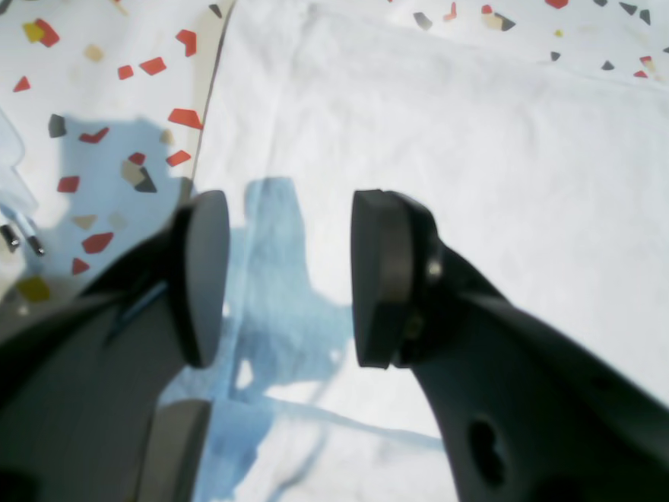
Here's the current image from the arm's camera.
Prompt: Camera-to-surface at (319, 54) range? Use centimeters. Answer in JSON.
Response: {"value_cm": 19.6}

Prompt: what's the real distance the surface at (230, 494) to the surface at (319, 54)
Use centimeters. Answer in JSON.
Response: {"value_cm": 19.7}

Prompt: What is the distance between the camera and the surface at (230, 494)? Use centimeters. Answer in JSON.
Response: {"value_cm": 16.3}

